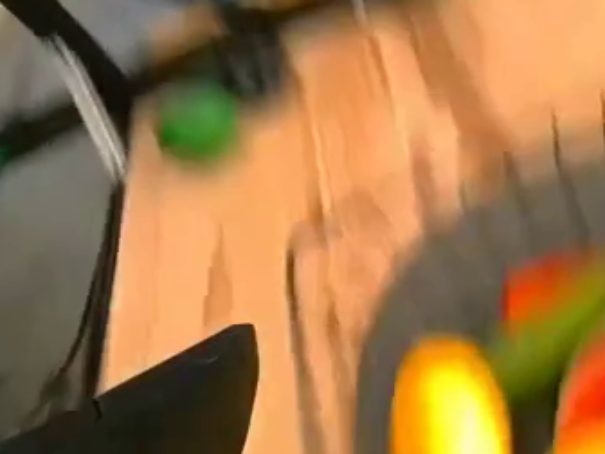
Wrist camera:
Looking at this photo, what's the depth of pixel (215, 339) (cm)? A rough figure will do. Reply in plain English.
The camera is separated from pixel (215, 339) by 10 centimetres.
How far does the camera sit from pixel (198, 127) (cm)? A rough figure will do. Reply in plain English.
Seen from the camera, pixel (198, 127) lies at a depth of 60 centimetres.
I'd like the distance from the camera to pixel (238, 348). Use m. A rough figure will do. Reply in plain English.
From the viewpoint of this photo, pixel (238, 348) is 0.10 metres away.
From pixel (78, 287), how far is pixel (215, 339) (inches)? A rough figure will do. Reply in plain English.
Going straight from pixel (78, 287) to pixel (215, 339) covers 23 inches.
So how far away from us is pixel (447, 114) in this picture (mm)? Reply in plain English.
From where the picture was taken, pixel (447, 114) is about 510 millimetres away.
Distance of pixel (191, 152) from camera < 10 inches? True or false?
False.
